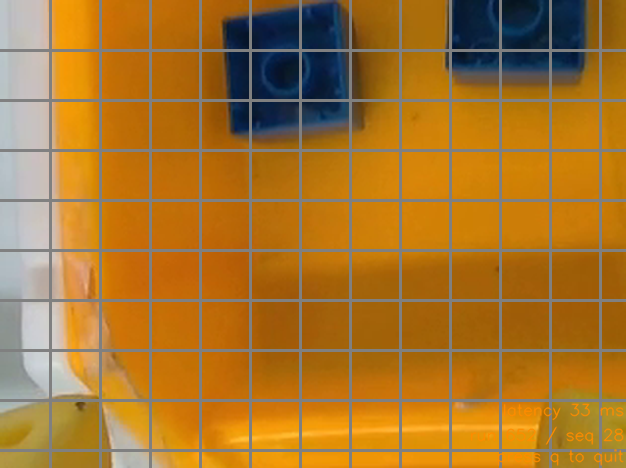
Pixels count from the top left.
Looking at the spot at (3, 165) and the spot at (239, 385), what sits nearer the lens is the spot at (239, 385).
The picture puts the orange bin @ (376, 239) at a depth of 0.21 m.
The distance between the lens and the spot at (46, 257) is 0.16 m.
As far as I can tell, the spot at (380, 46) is 0.21 m from the camera.
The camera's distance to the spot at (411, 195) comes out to 0.21 m.
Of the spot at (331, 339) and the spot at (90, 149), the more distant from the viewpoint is the spot at (331, 339).
